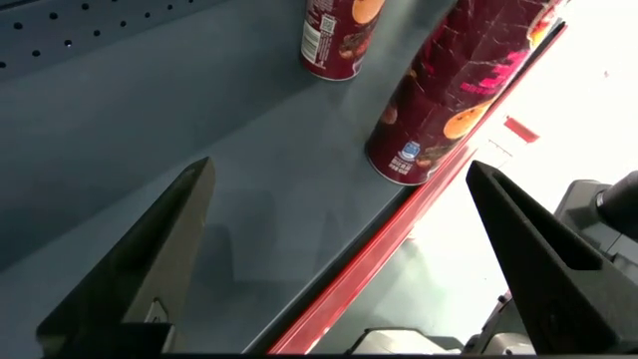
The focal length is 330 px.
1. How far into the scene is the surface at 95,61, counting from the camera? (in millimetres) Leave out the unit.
291
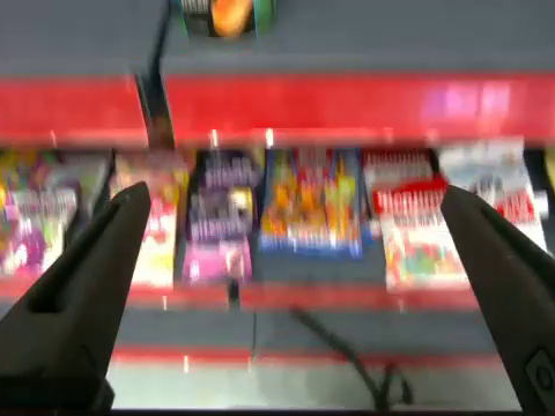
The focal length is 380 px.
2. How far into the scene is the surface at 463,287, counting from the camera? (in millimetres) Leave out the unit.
570
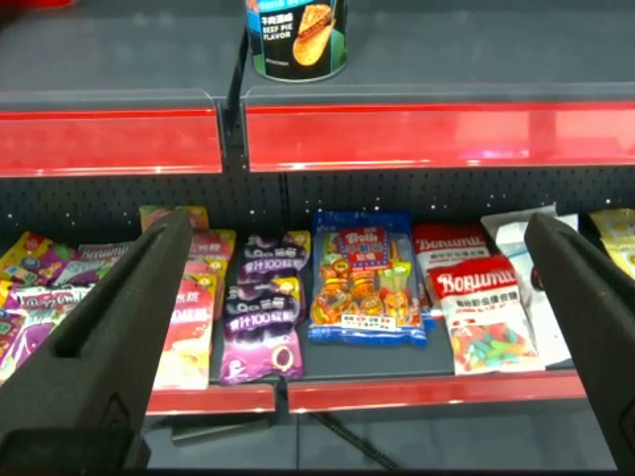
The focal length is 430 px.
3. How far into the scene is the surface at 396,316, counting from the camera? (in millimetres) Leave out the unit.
584
